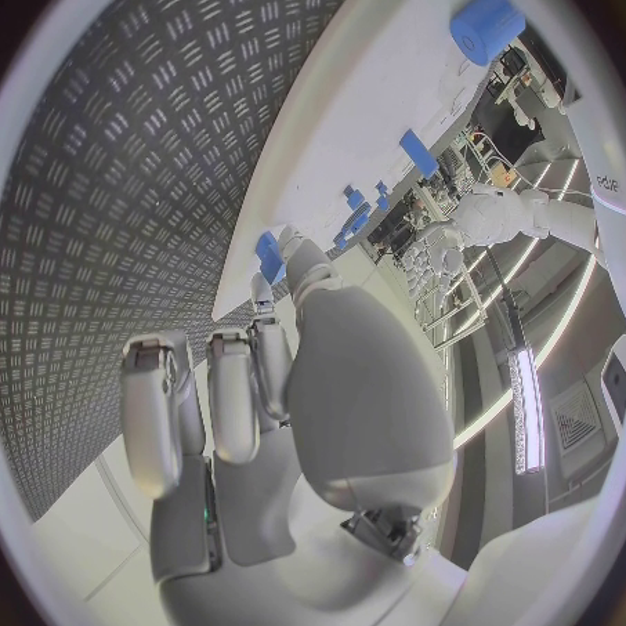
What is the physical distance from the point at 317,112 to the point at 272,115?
0.065 feet

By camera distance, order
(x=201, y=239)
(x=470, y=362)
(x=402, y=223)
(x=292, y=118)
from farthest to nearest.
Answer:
1. (x=470, y=362)
2. (x=402, y=223)
3. (x=201, y=239)
4. (x=292, y=118)

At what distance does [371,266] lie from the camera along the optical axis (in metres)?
1.335

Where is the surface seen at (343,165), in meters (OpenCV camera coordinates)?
(0.019, -0.072, 0.101)

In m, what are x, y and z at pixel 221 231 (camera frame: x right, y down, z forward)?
(-0.052, -0.038, 0.096)

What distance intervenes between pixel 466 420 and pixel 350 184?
9.859 feet

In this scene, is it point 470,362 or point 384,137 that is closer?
point 384,137

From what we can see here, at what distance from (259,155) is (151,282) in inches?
2.97

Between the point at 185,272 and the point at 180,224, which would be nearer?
the point at 180,224

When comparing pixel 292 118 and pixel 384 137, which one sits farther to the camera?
pixel 384 137

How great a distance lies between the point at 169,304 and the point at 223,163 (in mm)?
81

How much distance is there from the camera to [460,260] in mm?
312

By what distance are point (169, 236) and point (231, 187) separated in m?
0.035

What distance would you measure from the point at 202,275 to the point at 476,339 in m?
3.926

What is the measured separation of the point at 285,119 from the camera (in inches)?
2.45

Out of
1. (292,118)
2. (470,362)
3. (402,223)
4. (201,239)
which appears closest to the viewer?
(292,118)

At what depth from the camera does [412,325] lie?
129.2 cm

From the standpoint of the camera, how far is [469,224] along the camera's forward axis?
29.2 cm

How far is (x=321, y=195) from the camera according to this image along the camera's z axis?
11.6 centimetres

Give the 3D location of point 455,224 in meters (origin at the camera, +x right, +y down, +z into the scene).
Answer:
(0.298, -0.149, 0.311)

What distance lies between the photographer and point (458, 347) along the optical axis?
2879 millimetres

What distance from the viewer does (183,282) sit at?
0.098m

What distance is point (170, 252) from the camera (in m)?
0.075
